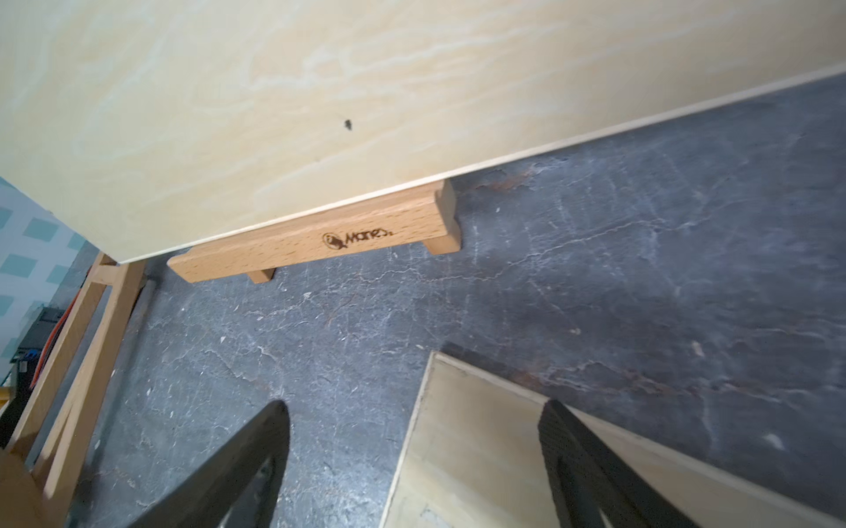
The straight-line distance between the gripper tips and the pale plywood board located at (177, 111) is 6.5 inches.
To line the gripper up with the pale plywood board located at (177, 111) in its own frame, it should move 4.4 inches to the left and 3.3 inches up.
